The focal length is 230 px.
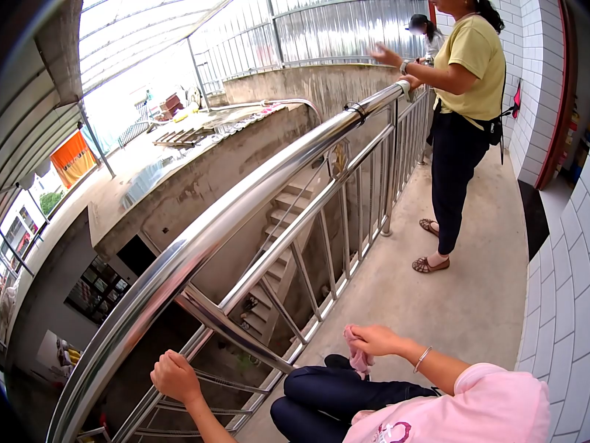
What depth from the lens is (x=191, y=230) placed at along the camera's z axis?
321 mm

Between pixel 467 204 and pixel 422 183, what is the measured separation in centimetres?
47.9

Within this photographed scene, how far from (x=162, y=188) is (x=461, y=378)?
118.00 inches

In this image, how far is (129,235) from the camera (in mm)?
2233

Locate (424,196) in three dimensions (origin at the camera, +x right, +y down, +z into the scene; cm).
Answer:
(105.8, -22.1, 164.7)

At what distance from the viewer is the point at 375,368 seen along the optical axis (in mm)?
848

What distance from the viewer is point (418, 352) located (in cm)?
34.4

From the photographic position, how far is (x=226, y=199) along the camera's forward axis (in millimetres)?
359

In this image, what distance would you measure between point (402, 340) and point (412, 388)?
23.3 cm

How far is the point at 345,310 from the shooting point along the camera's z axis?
1.116 m

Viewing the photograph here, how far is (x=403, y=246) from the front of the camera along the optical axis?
1.313 metres

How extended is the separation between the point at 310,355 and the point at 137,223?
7.840 ft

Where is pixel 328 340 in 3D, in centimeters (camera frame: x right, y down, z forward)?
(15.7, 58.2, 99.7)

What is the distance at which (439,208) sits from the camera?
36.62 inches

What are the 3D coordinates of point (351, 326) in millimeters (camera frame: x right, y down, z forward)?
(127, 242, 474)

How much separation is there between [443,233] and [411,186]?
34.81 inches

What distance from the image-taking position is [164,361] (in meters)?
0.321

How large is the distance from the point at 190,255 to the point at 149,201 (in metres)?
2.571
